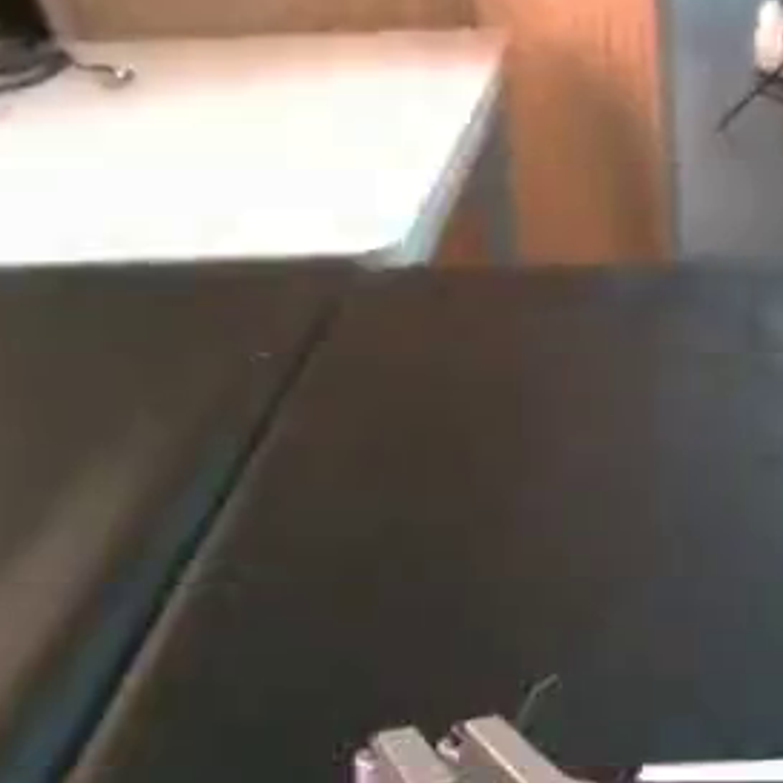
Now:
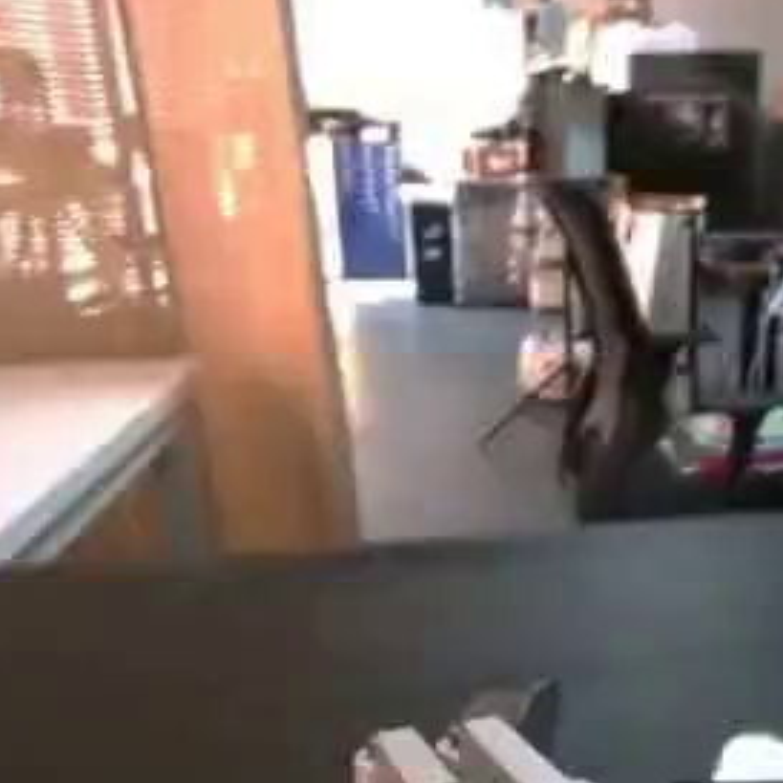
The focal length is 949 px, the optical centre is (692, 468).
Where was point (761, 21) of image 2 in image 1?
out of view
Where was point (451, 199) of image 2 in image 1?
out of view
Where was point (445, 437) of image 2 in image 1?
[682, 118]
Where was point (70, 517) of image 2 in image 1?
[442, 212]
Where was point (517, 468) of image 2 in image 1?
[760, 155]
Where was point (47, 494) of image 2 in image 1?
[429, 189]
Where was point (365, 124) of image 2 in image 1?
out of view
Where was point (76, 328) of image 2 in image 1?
out of view
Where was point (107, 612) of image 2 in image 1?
[557, 330]
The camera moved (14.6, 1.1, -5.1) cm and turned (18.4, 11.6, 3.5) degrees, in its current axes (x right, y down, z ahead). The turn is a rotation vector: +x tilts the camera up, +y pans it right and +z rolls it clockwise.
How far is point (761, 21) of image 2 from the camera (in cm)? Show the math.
Match in image 1: out of view, so can't triangulate
Estimated depth ≈ 640.1 cm
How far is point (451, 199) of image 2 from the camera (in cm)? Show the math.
Match in image 1: out of view, so can't triangulate
Estimated depth ≈ 617.2 cm
